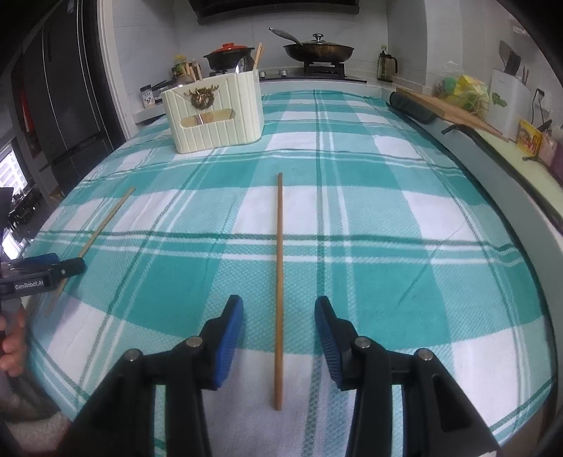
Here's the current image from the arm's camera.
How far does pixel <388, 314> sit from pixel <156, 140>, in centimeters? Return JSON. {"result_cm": 58.3}
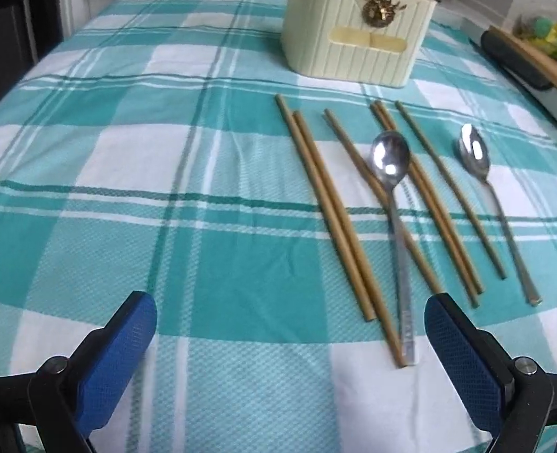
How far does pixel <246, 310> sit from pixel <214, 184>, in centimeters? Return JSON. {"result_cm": 9.6}
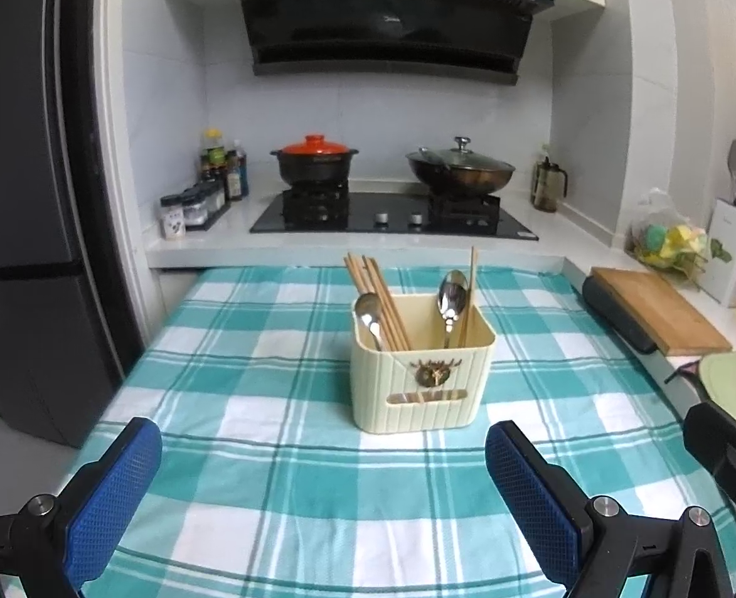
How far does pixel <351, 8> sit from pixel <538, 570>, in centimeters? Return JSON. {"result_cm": 128.7}
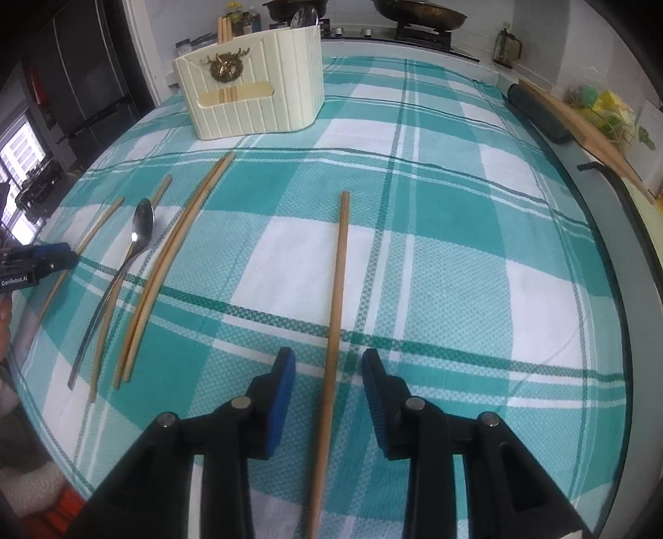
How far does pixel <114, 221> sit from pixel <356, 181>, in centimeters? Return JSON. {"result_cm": 26.2}
